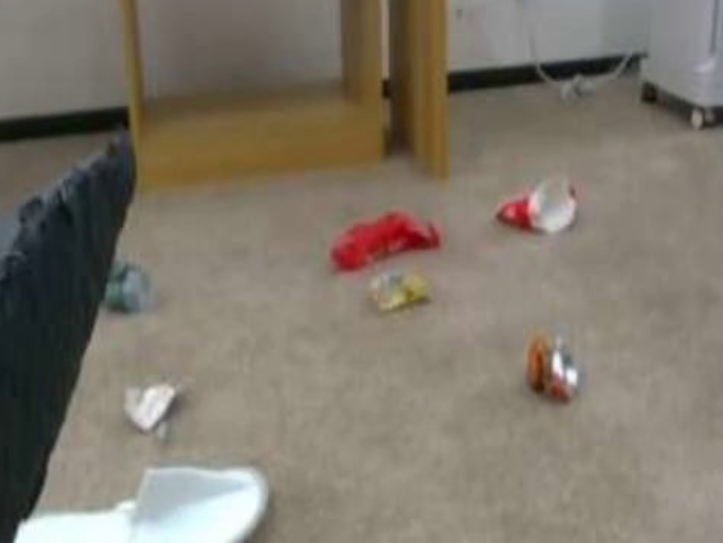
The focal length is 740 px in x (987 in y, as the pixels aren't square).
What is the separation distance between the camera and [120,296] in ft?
3.899

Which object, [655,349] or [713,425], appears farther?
[655,349]

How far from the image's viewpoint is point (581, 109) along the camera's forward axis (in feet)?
6.795

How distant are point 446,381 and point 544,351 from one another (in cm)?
14.2

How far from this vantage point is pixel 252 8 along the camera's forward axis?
6.764 feet

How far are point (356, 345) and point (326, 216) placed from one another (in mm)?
446

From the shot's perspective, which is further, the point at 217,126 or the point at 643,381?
the point at 217,126

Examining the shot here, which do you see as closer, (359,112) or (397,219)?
(397,219)

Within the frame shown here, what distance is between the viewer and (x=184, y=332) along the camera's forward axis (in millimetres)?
1154

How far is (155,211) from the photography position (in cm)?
155.2

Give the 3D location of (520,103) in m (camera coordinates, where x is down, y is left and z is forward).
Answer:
(-0.382, -0.480, 2.150)

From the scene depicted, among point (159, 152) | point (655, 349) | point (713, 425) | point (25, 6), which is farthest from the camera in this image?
point (25, 6)

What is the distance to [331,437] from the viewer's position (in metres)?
0.934

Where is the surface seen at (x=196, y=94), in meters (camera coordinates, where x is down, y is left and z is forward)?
(-0.389, 0.483, 2.089)

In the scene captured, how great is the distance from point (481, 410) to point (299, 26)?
4.492 ft

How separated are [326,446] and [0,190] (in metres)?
1.157

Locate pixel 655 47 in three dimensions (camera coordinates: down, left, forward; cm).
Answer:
(-48.4, -84.8, 202.4)

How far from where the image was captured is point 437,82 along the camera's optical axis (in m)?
1.611

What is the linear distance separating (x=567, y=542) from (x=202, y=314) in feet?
2.135

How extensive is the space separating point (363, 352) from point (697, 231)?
73.0cm

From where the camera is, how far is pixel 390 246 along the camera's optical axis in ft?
4.359

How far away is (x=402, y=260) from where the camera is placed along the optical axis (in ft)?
4.354

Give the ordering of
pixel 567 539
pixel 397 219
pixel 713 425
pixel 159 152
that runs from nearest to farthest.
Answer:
pixel 567 539 → pixel 713 425 → pixel 397 219 → pixel 159 152
